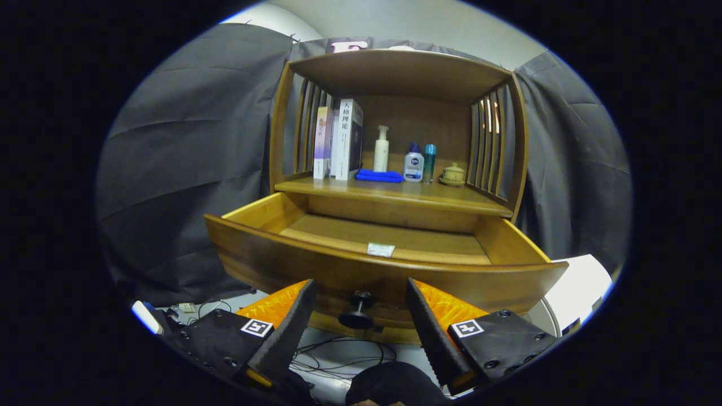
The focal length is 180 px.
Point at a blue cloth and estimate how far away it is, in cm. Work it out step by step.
Location: (364, 175)
Edge pixels: (357, 174), (402, 178)
Size in the image = sqrt((402 - 357)**2 + (178 - 174)**2) = 45 px
Real size ~ 13.0 cm
Distance from the camera = focal length * real size / size in the image = 180 * 13.0 / 45 = 52.0 cm
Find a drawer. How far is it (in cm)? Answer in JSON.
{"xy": [284, 244], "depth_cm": 16.6}
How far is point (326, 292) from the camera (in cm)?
17.8
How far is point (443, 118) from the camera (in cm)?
55.2
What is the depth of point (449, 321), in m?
0.077
